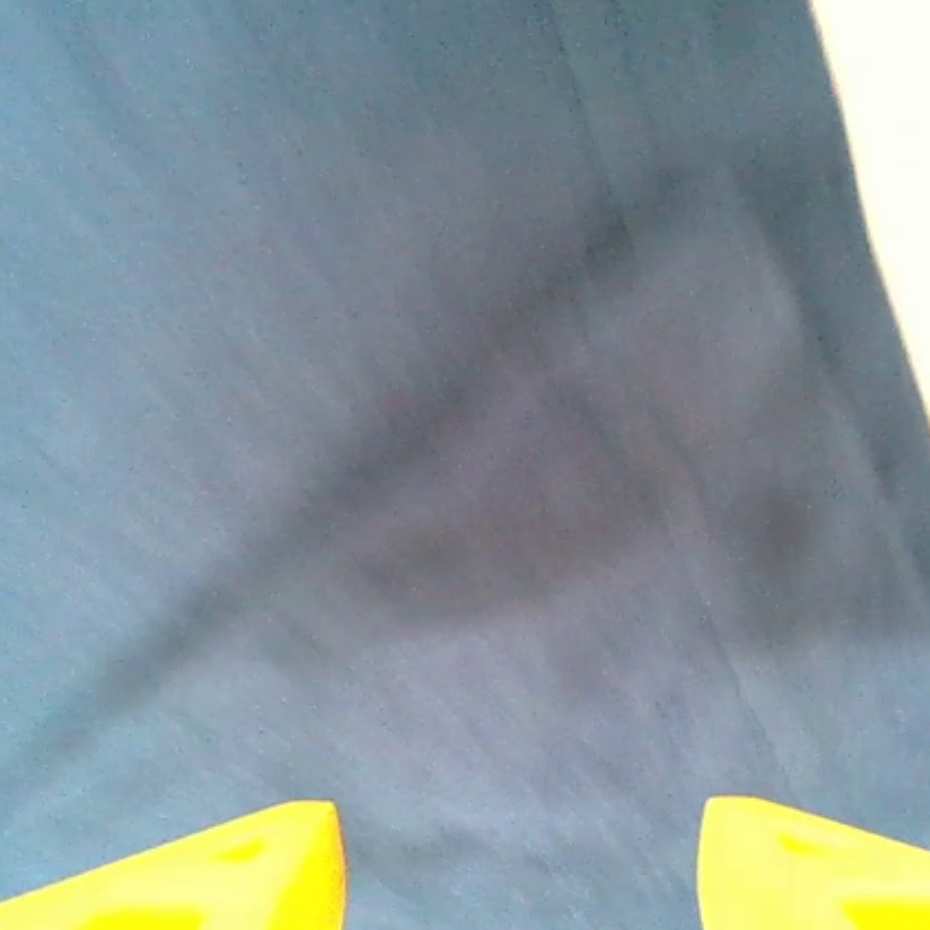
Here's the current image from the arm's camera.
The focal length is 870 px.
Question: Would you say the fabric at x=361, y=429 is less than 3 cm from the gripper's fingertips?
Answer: no

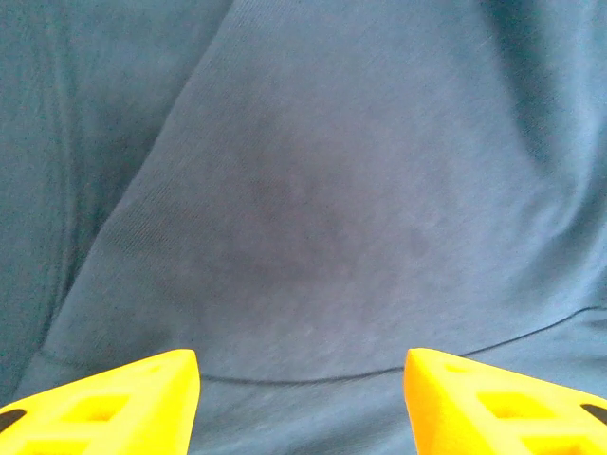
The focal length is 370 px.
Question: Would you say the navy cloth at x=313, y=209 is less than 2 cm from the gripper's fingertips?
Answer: no

